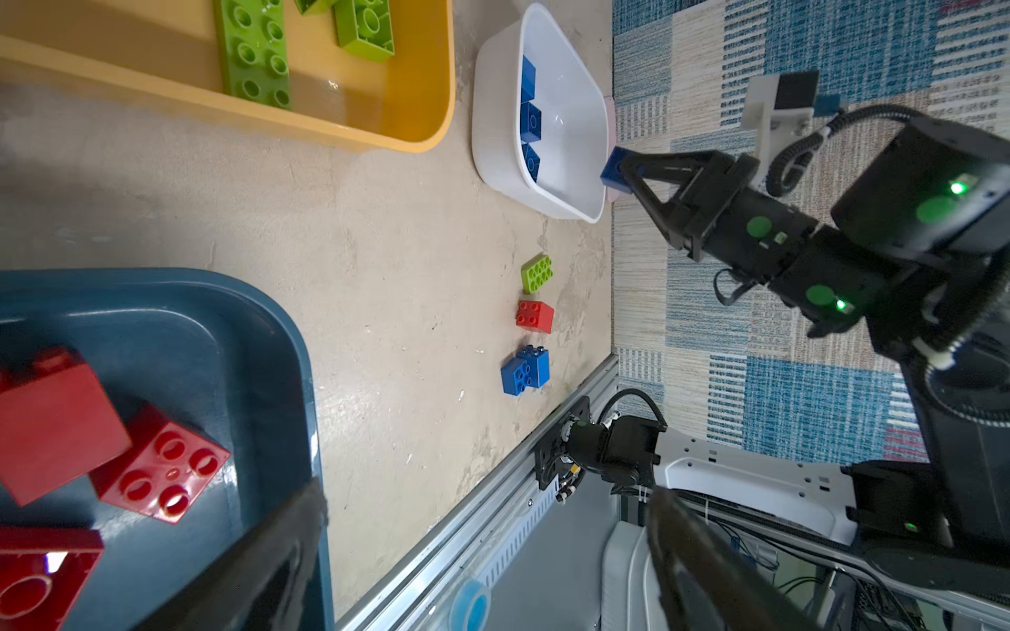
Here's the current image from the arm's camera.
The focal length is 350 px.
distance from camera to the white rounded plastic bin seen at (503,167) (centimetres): 34
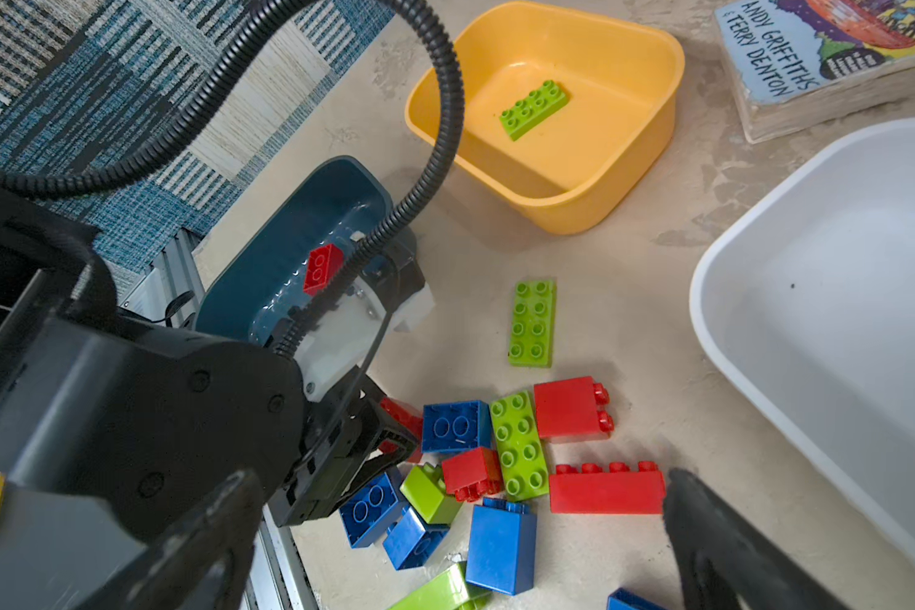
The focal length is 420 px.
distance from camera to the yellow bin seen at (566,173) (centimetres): 39
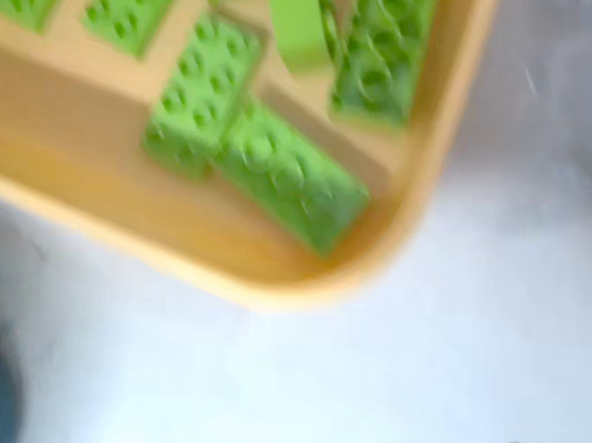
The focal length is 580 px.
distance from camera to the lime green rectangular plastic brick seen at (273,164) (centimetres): 25
